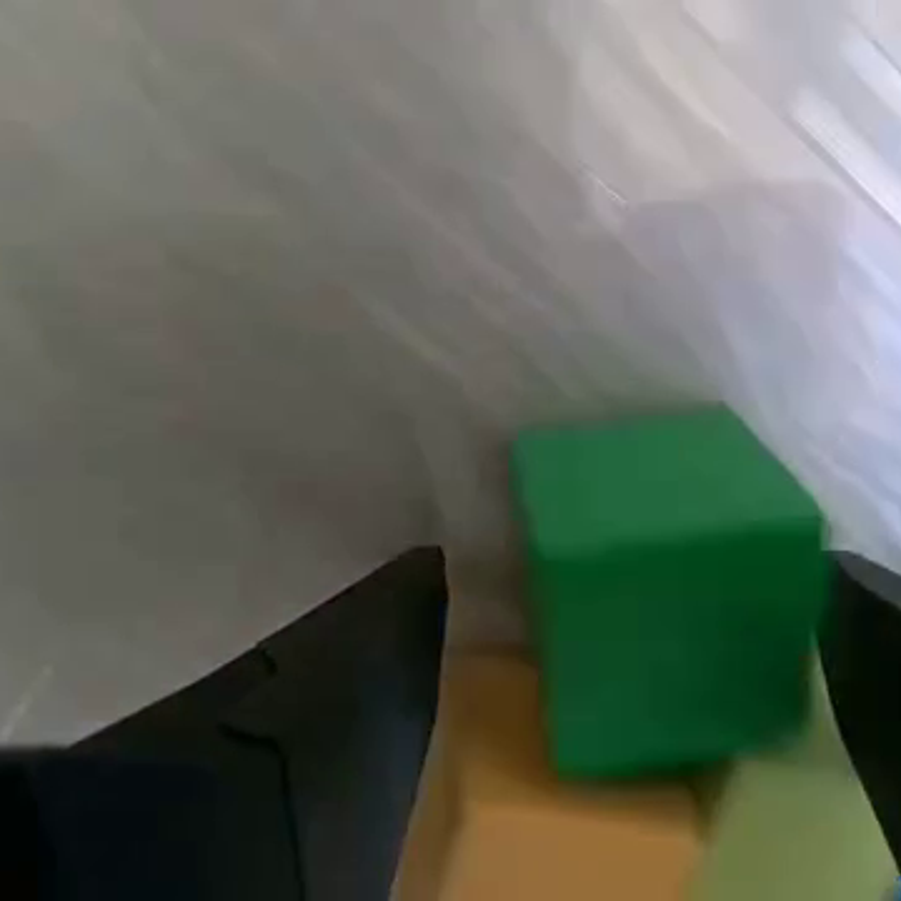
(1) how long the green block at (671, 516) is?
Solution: Maybe 4.2 centimetres.
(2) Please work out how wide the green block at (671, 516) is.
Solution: roughly 3.0 centimetres
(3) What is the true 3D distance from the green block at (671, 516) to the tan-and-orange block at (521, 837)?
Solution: Around 4.1 centimetres, point to point.
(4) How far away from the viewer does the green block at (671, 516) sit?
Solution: Roughly 8.4 centimetres from the viewpoint.
